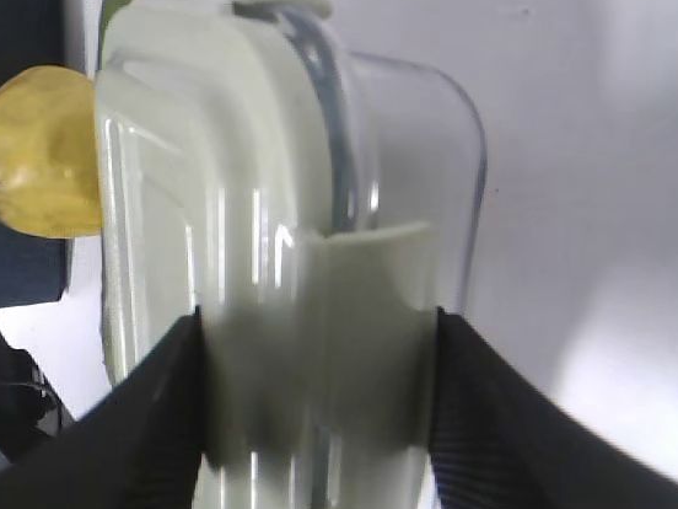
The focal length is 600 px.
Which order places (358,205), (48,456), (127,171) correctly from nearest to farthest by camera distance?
(48,456), (358,205), (127,171)

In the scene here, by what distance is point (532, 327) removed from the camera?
0.147 metres

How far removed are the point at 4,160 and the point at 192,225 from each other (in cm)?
16.2

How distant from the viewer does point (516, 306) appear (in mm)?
149

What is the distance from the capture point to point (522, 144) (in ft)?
0.456

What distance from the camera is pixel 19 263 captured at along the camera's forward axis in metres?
0.336

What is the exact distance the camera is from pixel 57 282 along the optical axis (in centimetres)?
36.5

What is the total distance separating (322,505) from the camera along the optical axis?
0.104 meters

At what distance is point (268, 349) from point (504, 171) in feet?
0.253

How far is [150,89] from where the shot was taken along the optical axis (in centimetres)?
11.4

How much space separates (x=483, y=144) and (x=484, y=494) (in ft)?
0.293

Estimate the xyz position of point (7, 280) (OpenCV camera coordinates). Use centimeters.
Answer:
(-18.6, 1.5, 33.8)

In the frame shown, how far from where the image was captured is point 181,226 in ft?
0.384

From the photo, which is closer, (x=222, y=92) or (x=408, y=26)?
(x=222, y=92)

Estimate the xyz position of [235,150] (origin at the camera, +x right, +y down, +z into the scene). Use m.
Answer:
(-0.017, -0.017, 0.096)

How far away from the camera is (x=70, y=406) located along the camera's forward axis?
0.418 m

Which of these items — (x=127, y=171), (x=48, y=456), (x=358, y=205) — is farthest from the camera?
(x=127, y=171)

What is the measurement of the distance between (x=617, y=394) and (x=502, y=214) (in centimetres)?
4.6

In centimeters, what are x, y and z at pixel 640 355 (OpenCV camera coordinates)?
(6.3, 2.1, 13.0)

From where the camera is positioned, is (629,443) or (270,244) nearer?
(270,244)

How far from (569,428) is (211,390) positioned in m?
0.058

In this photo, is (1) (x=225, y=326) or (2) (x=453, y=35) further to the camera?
(2) (x=453, y=35)
